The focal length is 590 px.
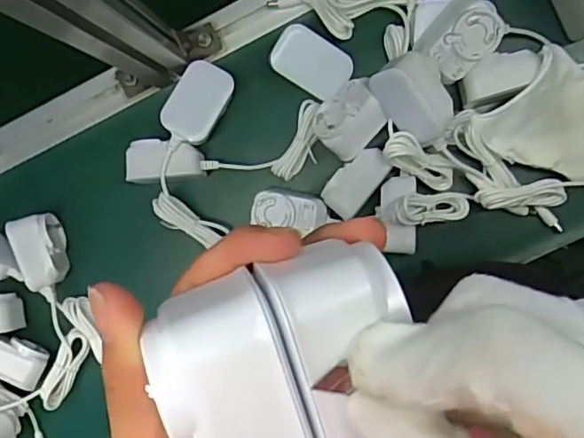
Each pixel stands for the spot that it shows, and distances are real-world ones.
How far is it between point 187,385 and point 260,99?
0.433 m

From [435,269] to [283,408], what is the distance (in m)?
0.364

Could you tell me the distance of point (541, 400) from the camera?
0.398ft

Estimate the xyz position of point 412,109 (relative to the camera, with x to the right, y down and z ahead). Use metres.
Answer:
(0.097, -0.088, 0.472)

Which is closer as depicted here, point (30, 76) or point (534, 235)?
point (534, 235)

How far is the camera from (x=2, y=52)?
586 millimetres

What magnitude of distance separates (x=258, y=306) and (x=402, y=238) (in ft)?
1.192

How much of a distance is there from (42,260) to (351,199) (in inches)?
11.46

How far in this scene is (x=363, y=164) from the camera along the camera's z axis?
0.507 meters

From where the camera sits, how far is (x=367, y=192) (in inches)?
20.06

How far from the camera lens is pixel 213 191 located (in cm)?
56.7

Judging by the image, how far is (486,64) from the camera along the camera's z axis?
507 millimetres

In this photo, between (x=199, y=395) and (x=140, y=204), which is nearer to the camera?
(x=199, y=395)

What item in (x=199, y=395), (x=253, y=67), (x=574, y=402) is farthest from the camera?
(x=253, y=67)

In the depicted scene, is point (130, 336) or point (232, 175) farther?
point (232, 175)

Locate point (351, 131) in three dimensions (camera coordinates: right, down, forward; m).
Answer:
(0.051, -0.075, 0.505)

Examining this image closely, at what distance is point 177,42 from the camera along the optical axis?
20.65 inches

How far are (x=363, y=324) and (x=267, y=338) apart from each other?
0.027 meters

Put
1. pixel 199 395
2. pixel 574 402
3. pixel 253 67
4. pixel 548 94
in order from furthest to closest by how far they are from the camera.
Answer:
pixel 253 67 → pixel 548 94 → pixel 199 395 → pixel 574 402

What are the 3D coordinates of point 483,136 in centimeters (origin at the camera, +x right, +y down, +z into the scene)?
(16.5, -7.2, 50.7)

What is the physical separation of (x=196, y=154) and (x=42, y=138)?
0.169m

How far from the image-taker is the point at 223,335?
0.497 ft

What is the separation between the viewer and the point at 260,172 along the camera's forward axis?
56.3 centimetres
